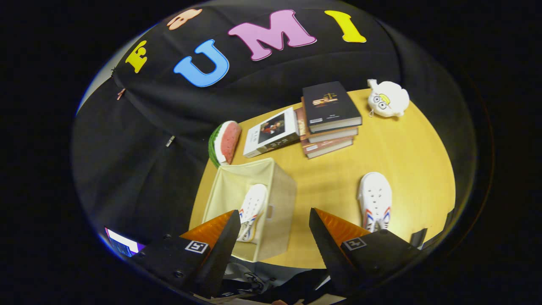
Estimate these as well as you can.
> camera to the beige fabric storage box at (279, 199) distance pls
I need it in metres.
Somewhere near 0.307 m.
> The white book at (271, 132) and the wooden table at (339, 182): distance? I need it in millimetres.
Around 337 mm, point to point.
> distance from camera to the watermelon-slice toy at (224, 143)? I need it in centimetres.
Somewhere near 63.4 cm.
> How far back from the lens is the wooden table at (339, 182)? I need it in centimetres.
It's about 37.4 cm away.
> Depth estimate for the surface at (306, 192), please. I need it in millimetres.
I'd say 408 mm.
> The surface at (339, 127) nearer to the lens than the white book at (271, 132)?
yes
